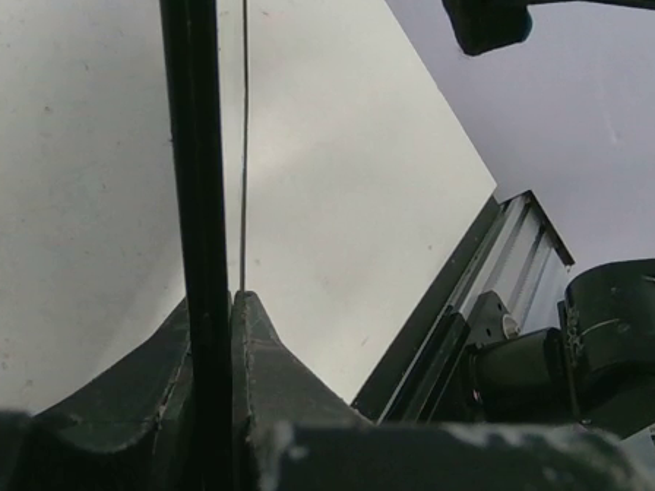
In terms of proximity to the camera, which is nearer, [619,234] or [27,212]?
[27,212]

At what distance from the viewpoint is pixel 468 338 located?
1.527 feet

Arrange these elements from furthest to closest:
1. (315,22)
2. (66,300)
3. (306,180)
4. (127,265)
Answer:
(315,22) > (306,180) > (127,265) > (66,300)

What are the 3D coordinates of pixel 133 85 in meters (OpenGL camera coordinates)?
(-0.100, 0.082, -0.314)

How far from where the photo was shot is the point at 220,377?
0.300 ft

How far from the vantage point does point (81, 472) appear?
0.042 meters

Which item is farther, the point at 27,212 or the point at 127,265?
the point at 127,265

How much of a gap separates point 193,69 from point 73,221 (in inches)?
8.42

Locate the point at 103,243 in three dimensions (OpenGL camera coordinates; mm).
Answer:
(-97, 1, -264)

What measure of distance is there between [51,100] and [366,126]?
270 millimetres

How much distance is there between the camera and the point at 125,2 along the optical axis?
33.3cm

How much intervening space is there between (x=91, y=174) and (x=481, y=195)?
1.373 feet

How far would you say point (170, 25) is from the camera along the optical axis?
6.1 cm

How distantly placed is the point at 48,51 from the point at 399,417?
0.276m

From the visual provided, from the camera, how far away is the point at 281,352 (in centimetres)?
10.3

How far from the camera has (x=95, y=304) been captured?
0.821 ft

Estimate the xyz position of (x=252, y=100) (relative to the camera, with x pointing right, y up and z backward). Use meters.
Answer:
(-0.048, 0.091, -0.390)

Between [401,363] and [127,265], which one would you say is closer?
[127,265]

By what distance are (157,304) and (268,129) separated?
0.515 ft

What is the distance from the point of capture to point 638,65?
0.605 m

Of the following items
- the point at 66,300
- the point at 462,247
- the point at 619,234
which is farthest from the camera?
the point at 619,234

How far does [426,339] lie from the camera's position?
1.427 feet

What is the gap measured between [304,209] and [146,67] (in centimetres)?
12.5
